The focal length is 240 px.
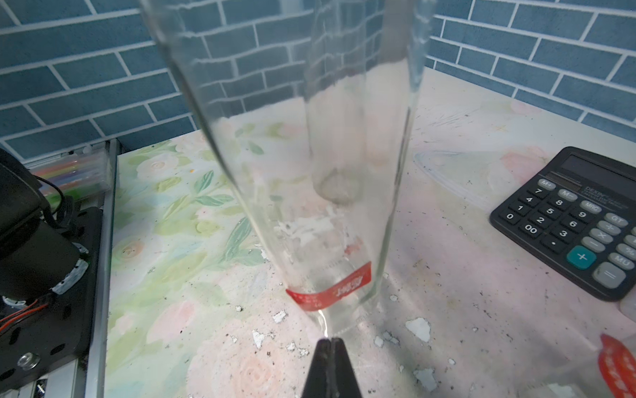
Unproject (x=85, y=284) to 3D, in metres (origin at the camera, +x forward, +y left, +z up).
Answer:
(0.250, 0.239, -0.083)

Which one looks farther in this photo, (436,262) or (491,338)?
(436,262)

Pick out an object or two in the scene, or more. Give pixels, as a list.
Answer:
- label [330, 290]
- bottle [313, 137]

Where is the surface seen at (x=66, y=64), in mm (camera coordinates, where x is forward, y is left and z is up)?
(401, 397, 196)

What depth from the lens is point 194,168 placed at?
398mm

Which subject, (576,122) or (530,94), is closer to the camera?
(576,122)

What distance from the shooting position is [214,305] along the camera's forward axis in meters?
0.235

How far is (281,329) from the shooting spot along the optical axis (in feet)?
0.699

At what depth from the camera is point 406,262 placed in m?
0.251

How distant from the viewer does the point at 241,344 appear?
0.207 meters

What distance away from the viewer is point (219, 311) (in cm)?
23.0

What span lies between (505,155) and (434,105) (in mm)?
177

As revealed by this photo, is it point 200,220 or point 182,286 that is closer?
point 182,286

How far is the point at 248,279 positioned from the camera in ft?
0.825

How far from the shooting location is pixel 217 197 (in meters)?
0.344

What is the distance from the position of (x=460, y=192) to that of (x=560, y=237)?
0.108 metres

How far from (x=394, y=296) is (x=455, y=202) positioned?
0.154 meters

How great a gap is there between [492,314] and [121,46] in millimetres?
626
